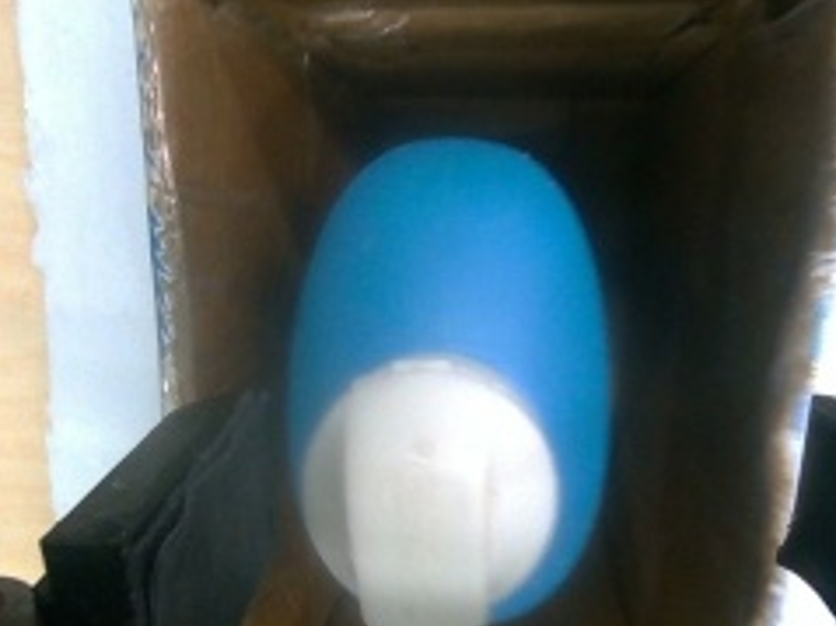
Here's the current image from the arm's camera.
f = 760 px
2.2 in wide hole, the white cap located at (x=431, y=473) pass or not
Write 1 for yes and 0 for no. 1
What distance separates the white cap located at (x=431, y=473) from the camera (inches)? 3.4 in or so.
